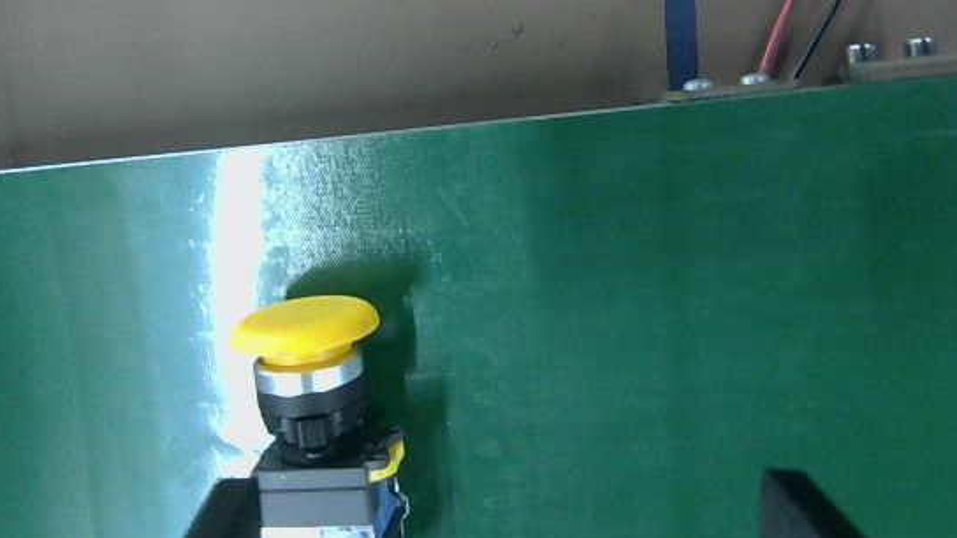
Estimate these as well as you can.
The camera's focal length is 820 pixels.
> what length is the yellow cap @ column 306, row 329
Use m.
about 0.038 m
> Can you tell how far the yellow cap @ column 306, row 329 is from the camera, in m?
about 0.213 m
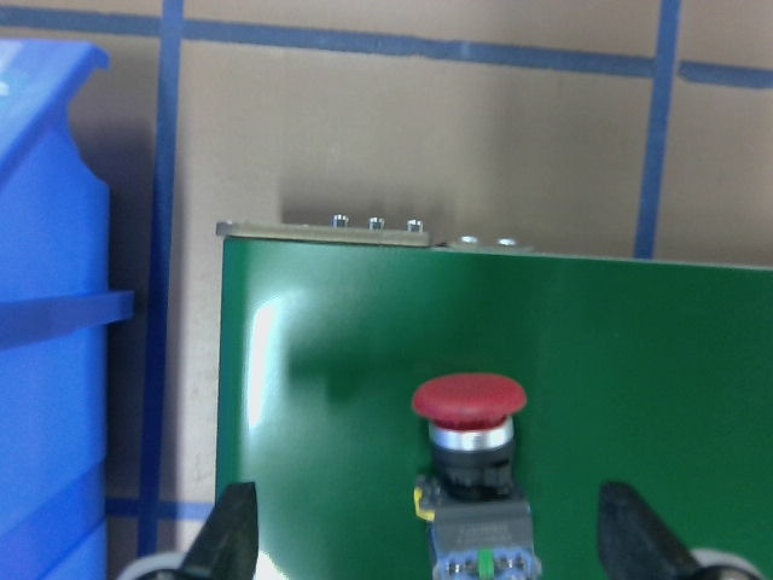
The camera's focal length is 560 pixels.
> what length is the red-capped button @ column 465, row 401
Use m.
about 0.043 m
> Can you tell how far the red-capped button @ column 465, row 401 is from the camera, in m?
about 0.210 m
